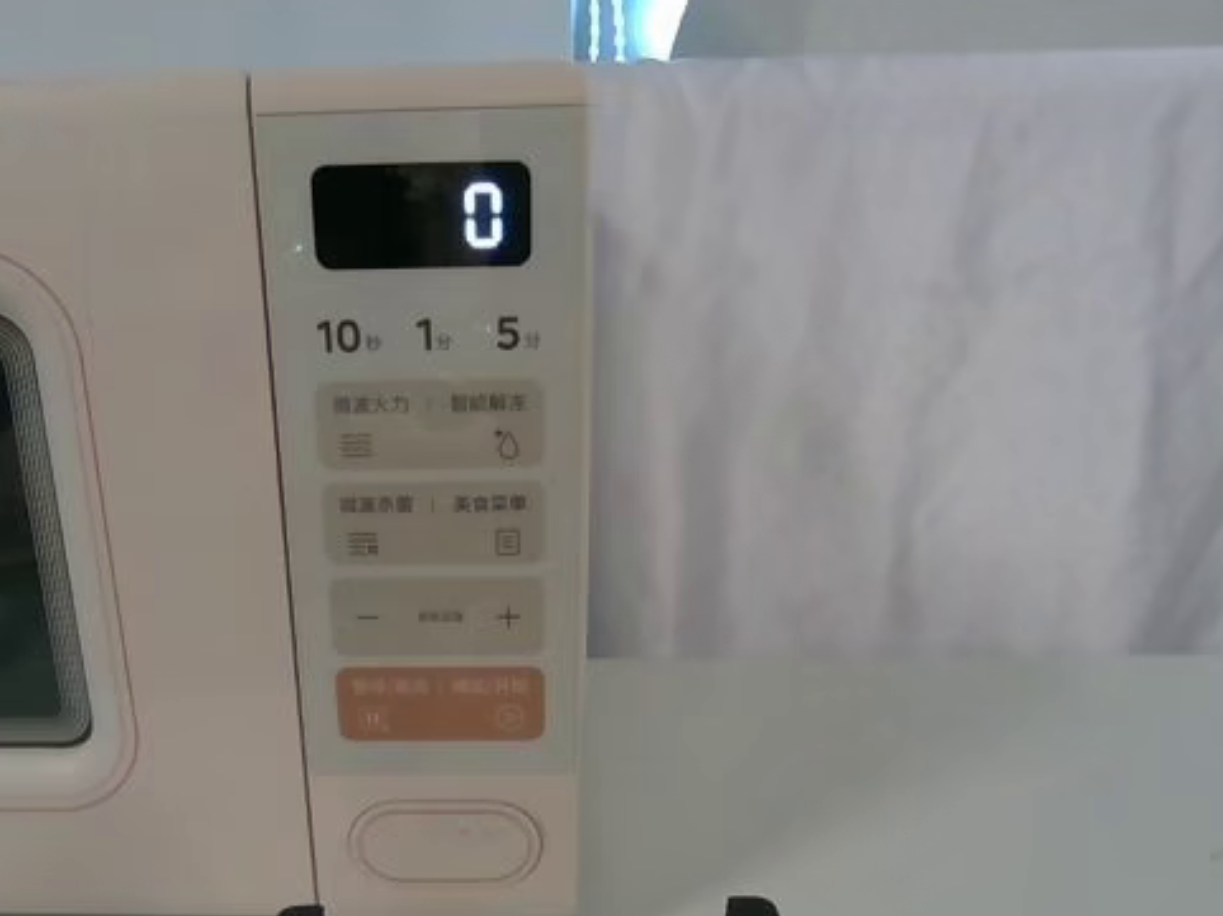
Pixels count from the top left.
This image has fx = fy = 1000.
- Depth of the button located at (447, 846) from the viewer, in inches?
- 11.7 in.
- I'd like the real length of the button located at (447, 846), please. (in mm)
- 57 mm.
